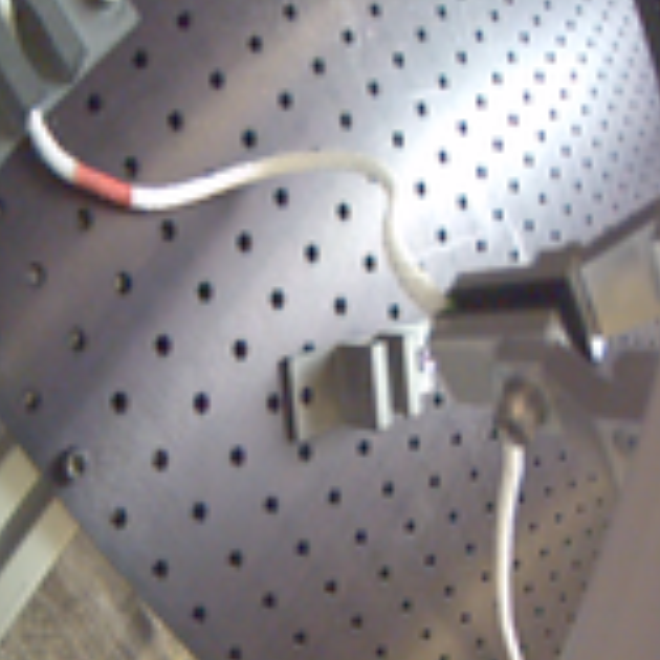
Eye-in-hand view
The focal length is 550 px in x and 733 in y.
the spot at (447, 102) camera range (cm) = 30.9
which farther the spot at (117, 505) or the spot at (542, 521) = spot at (542, 521)
the spot at (75, 206) depth (from camera) (cm) = 19.8
the spot at (222, 374) or the spot at (505, 243) in front = spot at (222, 374)
the spot at (275, 521) camera depth (cm) = 24.9
